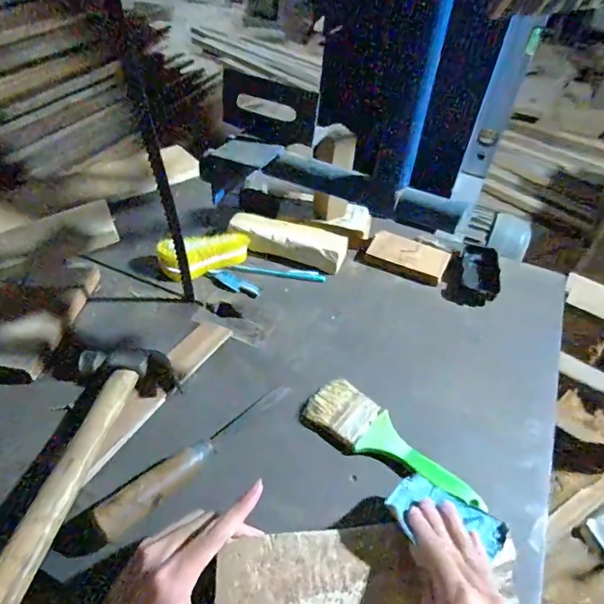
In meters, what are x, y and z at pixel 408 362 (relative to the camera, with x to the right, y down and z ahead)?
(0.137, 0.077, 0.580)

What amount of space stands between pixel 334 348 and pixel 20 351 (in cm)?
36.6

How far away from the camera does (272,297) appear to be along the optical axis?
0.618 meters

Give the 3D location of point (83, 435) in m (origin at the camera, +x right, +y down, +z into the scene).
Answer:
(-0.205, 0.125, 0.422)

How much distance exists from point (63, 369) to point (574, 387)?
1.437 meters

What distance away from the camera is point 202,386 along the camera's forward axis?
1.653ft

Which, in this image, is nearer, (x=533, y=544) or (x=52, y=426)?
(x=533, y=544)

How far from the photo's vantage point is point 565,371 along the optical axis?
4.585 ft

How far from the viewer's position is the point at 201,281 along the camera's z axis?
0.632 m

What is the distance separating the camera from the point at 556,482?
4.209ft

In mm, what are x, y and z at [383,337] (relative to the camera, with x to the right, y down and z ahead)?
(109, 48, 603)

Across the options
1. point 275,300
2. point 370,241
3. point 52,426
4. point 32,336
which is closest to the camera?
point 52,426

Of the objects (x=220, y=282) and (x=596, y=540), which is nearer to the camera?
(x=220, y=282)

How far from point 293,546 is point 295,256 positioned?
0.397m

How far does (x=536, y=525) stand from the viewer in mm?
431

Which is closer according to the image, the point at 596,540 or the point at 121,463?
the point at 121,463

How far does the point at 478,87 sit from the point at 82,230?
2.178 ft

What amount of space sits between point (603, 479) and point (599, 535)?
0.156m

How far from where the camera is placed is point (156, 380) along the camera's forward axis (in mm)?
493

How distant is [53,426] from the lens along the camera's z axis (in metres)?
0.468

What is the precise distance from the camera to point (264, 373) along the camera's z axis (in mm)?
527

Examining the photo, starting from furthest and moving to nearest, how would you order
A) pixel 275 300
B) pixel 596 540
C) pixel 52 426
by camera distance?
pixel 596 540
pixel 275 300
pixel 52 426

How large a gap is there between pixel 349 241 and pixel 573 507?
1069 mm
